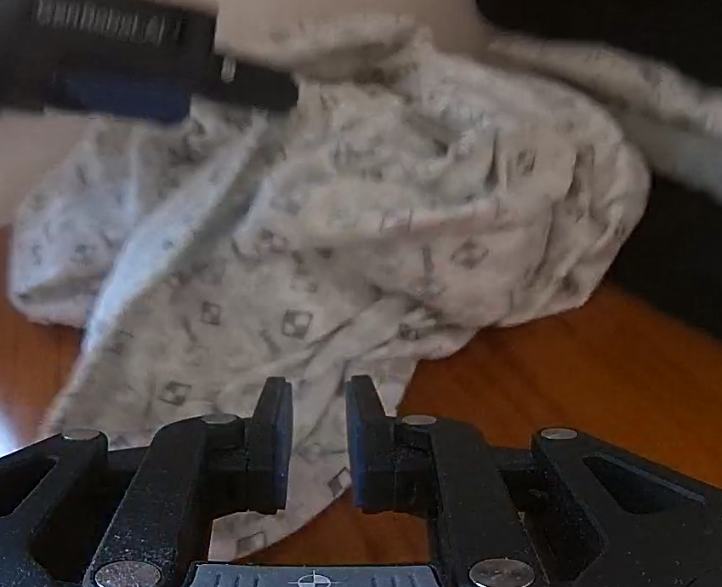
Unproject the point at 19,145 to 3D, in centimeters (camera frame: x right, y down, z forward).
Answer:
(-21.4, -9.1, 35.3)

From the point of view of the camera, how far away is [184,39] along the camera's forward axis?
0.437ft

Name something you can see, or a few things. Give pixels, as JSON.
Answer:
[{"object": "crumpled patterned garment", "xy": [321, 199]}]

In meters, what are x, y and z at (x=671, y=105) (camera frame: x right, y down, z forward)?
(0.145, -0.084, 0.262)

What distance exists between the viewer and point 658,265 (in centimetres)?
24.3

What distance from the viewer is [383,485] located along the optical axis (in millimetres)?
93

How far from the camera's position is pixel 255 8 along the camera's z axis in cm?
36.5

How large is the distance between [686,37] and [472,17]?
7.84 inches

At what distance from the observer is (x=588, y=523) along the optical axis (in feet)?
0.228

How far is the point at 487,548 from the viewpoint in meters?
0.066

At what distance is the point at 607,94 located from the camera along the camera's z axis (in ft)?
1.027

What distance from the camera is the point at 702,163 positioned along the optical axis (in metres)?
0.238
